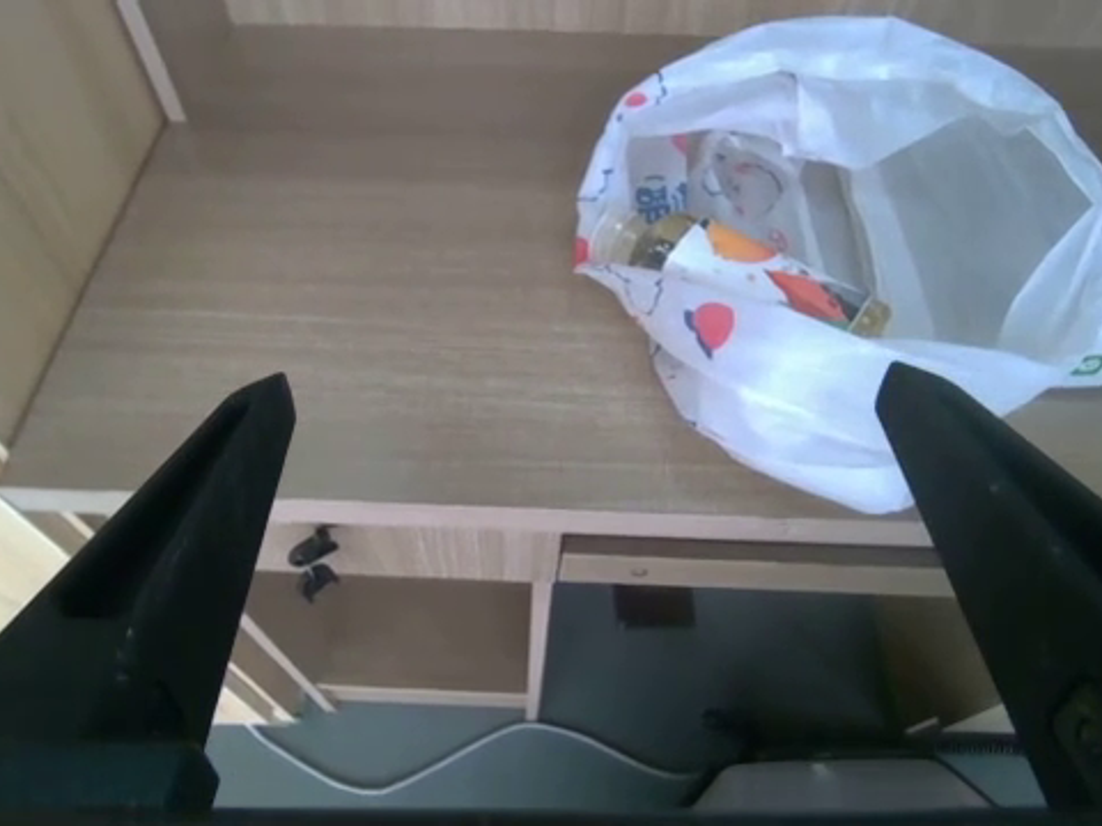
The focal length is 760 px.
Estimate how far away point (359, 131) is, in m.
0.588
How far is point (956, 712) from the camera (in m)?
0.895
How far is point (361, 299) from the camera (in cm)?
49.1
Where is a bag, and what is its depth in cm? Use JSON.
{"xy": [859, 230], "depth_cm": 50.9}
